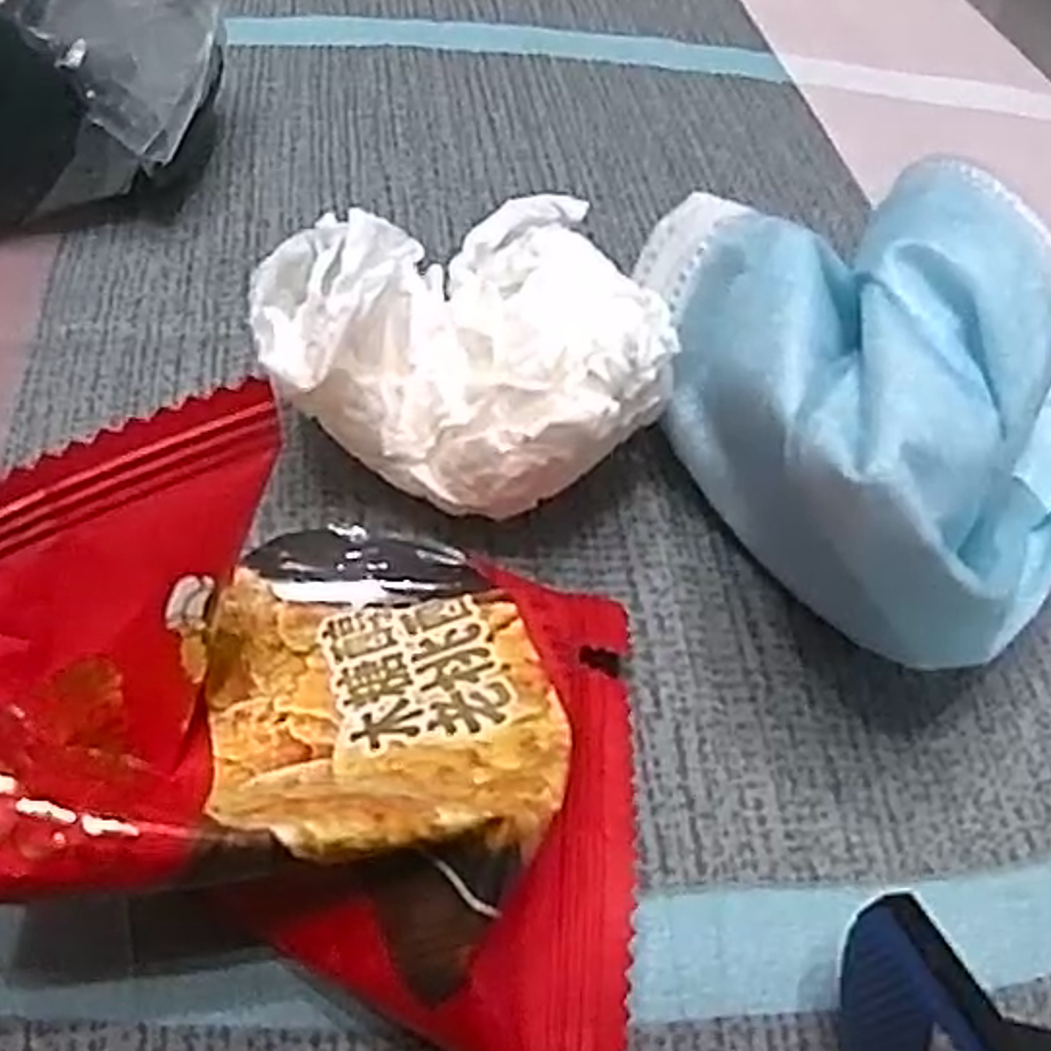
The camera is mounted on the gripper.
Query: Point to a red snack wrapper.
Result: (214, 730)
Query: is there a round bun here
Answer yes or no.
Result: no
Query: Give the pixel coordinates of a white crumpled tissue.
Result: (466, 351)
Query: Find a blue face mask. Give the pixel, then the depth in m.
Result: (912, 400), 0.114 metres
